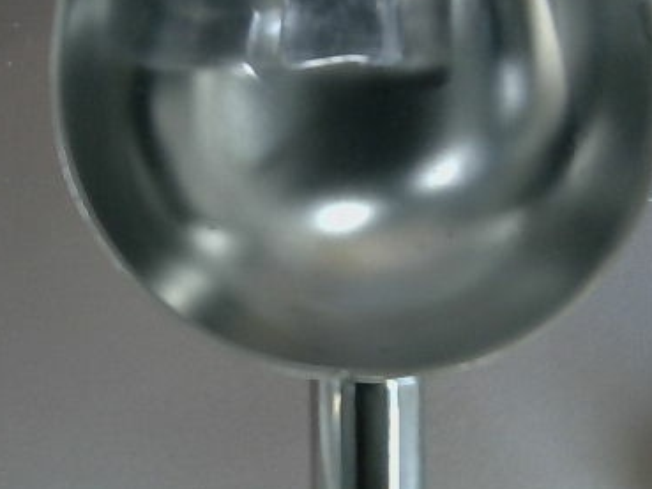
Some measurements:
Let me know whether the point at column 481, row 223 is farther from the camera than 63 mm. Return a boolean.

True

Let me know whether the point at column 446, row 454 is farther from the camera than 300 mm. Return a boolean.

True

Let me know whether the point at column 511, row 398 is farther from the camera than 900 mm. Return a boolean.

False

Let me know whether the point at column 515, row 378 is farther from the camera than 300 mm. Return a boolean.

True

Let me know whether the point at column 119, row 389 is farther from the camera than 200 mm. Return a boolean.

True

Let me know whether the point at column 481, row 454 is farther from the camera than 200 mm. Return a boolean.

True

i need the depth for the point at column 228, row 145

138 mm

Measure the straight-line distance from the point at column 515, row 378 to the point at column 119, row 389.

181 mm

